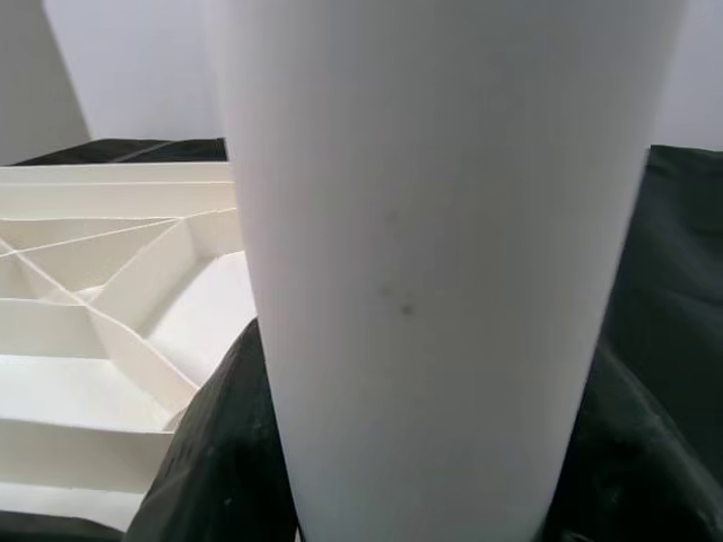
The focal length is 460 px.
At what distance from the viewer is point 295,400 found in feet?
0.193

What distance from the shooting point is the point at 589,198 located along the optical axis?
0.178 feet

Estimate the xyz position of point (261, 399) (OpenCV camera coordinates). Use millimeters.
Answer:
(-13, 18, 61)

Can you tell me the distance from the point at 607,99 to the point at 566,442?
42mm

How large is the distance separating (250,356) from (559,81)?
0.052 metres

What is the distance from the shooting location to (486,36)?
4.5 cm

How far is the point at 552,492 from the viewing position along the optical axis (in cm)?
6.0

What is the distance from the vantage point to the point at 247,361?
65mm

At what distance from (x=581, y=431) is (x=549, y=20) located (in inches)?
1.91

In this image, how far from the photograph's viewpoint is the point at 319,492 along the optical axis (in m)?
0.061

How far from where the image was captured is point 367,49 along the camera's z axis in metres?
0.046

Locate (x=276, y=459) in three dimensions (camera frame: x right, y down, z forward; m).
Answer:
(-0.011, 0.026, 0.060)

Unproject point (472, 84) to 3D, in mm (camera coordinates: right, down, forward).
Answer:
(11, -18, 46)

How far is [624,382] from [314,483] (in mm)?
44

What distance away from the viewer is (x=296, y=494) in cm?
6.3

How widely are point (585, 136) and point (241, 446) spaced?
54 millimetres

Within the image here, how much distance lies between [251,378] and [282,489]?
0.015 m

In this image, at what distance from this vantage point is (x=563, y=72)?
46mm
